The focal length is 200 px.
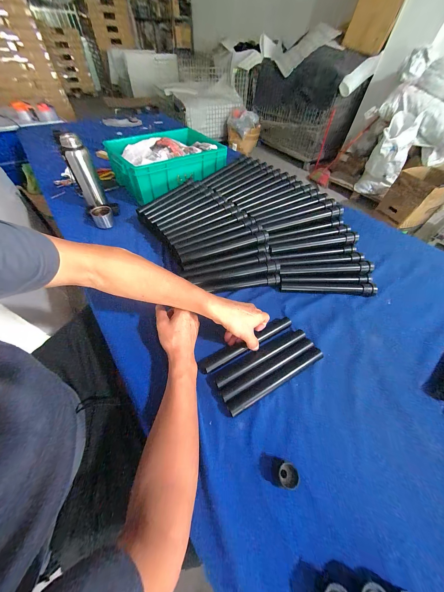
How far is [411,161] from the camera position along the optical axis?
1.856m

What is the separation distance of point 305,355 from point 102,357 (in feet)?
1.626

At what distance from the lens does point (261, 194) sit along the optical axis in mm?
655

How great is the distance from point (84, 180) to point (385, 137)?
2.260 m

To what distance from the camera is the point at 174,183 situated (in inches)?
29.73

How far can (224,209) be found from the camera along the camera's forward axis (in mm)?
611

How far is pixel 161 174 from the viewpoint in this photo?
701 millimetres

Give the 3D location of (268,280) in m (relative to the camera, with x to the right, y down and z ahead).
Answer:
(0.123, -0.040, 0.521)

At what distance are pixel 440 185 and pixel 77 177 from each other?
209.9 cm

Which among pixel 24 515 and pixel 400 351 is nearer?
pixel 24 515

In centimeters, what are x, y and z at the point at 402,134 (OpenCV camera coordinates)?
(152.5, -136.2, 164.7)

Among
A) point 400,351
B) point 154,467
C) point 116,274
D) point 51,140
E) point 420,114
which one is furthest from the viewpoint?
point 420,114

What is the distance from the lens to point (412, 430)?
344 millimetres

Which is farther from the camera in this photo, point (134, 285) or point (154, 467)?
point (134, 285)

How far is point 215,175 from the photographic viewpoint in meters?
0.728

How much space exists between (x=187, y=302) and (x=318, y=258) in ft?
1.314

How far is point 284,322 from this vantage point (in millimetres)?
445

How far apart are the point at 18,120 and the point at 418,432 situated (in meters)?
2.273

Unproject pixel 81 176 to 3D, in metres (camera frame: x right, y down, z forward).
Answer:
(-0.456, -0.387, 0.632)

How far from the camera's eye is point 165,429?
10.93 inches

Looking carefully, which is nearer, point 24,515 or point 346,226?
point 24,515

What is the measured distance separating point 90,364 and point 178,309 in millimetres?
300

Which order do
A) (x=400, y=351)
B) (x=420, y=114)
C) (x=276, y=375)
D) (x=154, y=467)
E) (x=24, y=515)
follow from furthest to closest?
1. (x=420, y=114)
2. (x=400, y=351)
3. (x=276, y=375)
4. (x=154, y=467)
5. (x=24, y=515)
